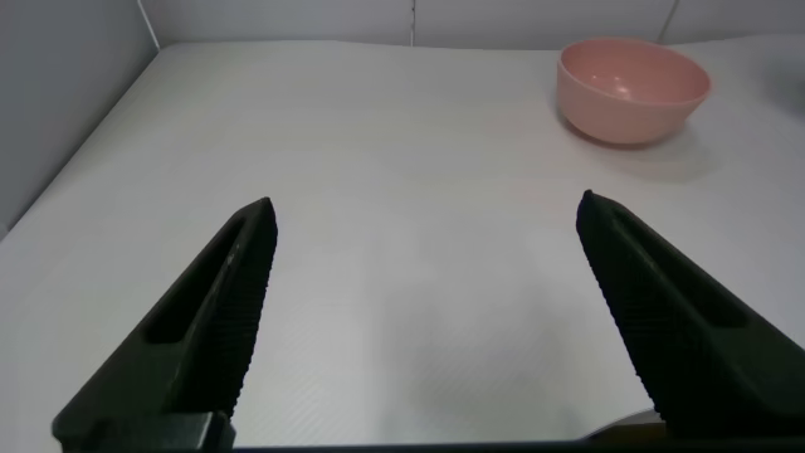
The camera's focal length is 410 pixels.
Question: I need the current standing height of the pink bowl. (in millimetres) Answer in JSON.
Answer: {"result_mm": 71}

